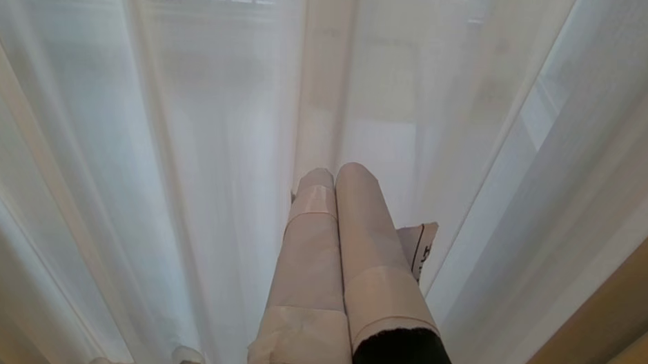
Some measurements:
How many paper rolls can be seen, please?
There are two paper rolls.

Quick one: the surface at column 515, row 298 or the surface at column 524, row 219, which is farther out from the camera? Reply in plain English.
I'd go with the surface at column 515, row 298.

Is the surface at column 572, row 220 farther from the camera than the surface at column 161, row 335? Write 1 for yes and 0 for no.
0

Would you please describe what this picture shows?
Pale, paper-wrapped rolls extend in front of sheer white fabric hanging in vertical folds, with light coming through it.

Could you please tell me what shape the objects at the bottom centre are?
They are long and tube-shaped.

